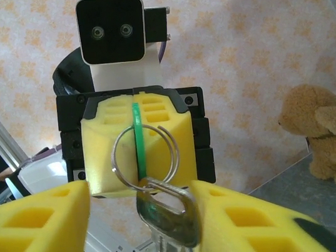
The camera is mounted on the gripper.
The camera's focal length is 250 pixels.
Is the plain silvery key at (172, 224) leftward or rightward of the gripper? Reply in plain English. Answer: With the gripper as reference, the plain silvery key at (172, 224) sits to the right.
